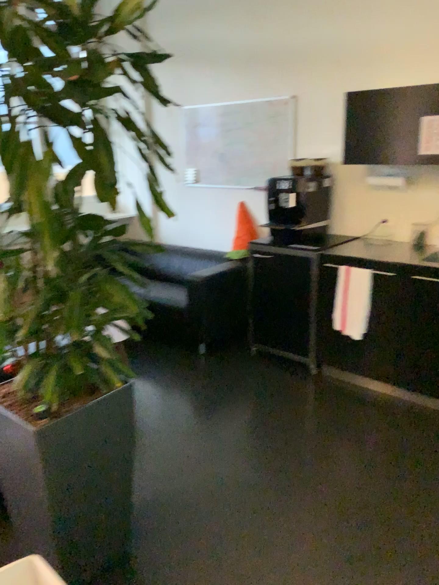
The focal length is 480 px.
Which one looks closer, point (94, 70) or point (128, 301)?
point (94, 70)

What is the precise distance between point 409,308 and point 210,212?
2148mm

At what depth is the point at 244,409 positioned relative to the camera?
3.02 m

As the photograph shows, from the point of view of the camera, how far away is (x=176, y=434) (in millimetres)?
2762

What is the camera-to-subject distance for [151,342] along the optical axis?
401 cm

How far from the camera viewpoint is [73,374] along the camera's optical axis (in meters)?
1.55

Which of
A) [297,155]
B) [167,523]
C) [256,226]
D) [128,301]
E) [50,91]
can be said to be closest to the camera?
[50,91]

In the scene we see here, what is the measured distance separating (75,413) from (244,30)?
3129 millimetres

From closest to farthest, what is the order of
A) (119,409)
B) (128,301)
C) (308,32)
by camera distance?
(128,301) < (119,409) < (308,32)

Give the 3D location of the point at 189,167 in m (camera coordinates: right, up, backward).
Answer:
(-0.26, 1.09, -4.41)

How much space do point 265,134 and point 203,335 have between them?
1674 mm

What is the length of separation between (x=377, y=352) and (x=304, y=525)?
129cm

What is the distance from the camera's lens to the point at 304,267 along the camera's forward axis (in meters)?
3.25

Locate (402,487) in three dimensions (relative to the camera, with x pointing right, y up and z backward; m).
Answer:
(0.87, -0.95, -2.29)

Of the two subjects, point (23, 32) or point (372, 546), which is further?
point (372, 546)

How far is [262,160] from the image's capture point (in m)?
3.94

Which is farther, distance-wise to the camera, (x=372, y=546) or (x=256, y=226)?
(x=256, y=226)

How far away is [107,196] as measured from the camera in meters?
1.41

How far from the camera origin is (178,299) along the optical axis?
145 inches

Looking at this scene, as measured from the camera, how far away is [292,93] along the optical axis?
3646mm

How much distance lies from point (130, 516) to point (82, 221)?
1298 mm

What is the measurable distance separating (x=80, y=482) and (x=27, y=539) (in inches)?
11.7

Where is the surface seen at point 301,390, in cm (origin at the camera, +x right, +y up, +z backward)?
(55, -70, -322)
